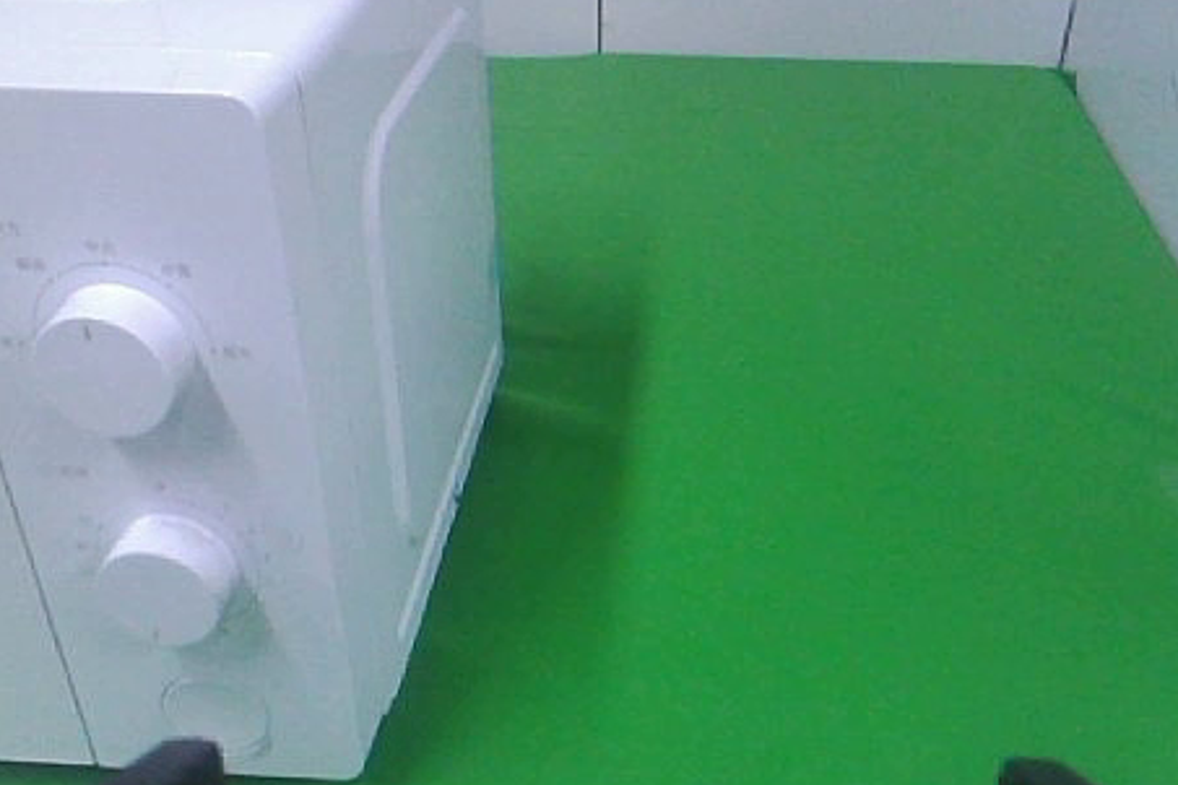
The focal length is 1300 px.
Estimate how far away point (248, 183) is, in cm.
31.0
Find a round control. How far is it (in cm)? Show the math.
Location: (113, 360)
Endpoints: (68, 414), (161, 302)
Span in the image = sqrt((161 - 68)^2 + (414 - 302)^2) = 146 px
Actual span ≈ 3.8 cm
Distance = focal length * actual span / span in the image = 1300 * 3.8 / 146 = 33.8 cm
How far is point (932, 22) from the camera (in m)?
0.968
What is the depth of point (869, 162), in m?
0.864
